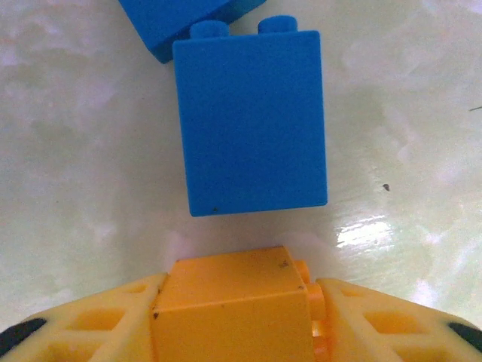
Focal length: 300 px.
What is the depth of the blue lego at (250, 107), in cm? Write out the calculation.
Physical span ≈ 3.8 cm
Edges: (245, 35), (259, 210)
Apparent span = √((259 − 245)² + (210 − 35)²) = 176 px
Depth = focal length × physical span / apparent span = 300 × 3.8 / 176 = 6.5 cm
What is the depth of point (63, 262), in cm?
10.0
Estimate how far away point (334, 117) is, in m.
0.096
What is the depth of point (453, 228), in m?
0.102
